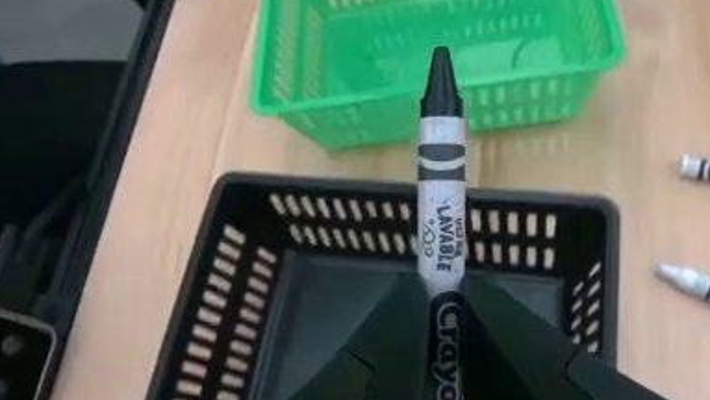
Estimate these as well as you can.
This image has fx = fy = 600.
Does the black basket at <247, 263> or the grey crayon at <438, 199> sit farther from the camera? The black basket.
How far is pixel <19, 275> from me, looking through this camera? 28.5 centimetres.
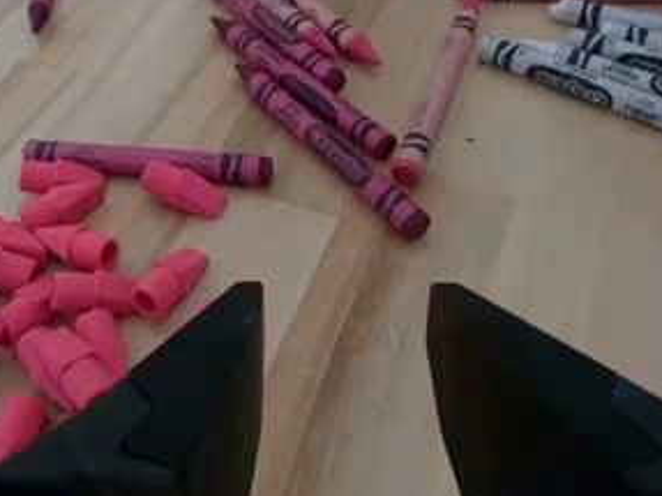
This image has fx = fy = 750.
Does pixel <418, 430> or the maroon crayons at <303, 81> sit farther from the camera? The maroon crayons at <303, 81>.
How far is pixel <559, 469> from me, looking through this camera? 7.1 centimetres.
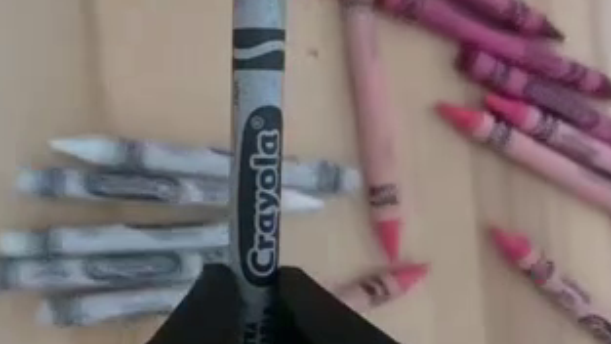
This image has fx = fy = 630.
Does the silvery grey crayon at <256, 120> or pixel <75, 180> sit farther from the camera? Pixel <75, 180>.
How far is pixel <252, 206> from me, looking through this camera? 9.8 centimetres.
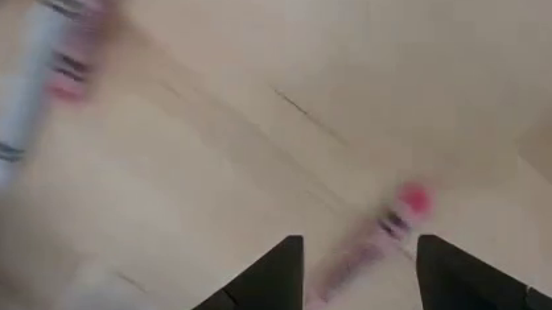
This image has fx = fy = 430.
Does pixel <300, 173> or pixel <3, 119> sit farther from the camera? Pixel <3, 119>.
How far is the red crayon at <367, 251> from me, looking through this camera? 13.7 centimetres.
